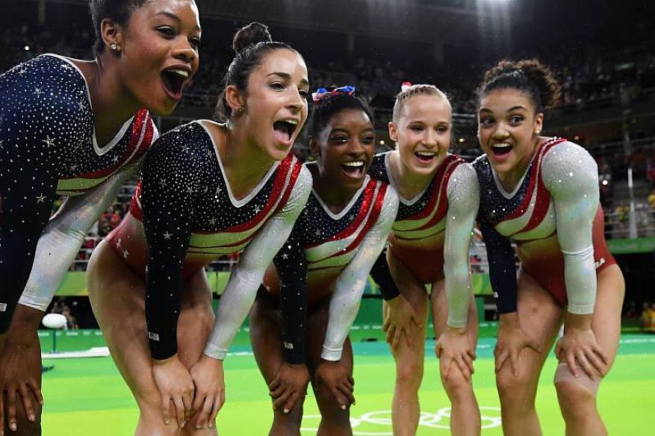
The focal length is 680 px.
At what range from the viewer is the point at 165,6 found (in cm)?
248

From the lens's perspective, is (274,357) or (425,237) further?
(425,237)

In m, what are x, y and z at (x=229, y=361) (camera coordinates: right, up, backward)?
(-1.30, -1.92, -9.01)

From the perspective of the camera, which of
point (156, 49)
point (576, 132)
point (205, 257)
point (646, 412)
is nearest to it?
point (156, 49)

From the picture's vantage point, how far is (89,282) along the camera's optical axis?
3070 mm

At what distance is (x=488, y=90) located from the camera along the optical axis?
132 inches

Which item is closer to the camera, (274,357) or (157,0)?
(157,0)

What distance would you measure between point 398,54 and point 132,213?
68.1 ft

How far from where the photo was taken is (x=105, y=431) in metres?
4.61

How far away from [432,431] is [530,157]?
219cm

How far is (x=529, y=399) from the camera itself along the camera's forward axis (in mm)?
3344

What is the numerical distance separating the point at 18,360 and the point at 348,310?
1459mm

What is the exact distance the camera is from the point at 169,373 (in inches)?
105

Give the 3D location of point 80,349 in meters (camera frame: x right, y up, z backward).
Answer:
(-3.77, -2.00, -10.31)

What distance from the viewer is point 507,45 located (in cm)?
2288

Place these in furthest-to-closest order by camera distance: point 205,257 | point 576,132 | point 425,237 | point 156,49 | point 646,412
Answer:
point 576,132, point 646,412, point 425,237, point 205,257, point 156,49

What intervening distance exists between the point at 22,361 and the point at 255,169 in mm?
1225

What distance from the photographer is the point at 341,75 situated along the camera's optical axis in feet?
67.8

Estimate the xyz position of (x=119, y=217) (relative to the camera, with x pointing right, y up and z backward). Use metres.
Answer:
(-3.91, 0.01, -12.66)

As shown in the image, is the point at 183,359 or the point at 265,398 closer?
the point at 183,359

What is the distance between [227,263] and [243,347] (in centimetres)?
350

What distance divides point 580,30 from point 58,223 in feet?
72.6

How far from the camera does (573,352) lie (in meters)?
3.17
